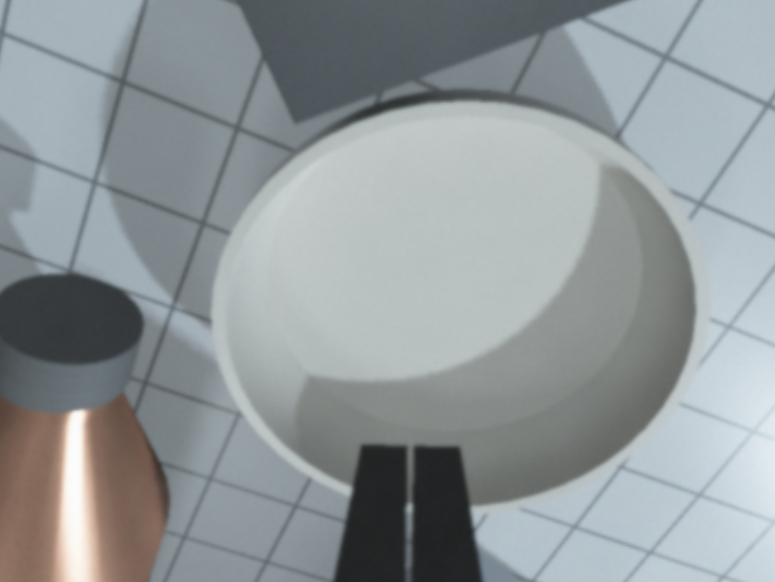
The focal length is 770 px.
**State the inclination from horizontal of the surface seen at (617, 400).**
~72 degrees

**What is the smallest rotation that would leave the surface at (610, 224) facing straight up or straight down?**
~0 degrees

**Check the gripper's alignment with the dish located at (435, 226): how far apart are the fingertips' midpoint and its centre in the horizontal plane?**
~0.014 m

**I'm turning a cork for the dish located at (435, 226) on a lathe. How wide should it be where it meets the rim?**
~0.105 m

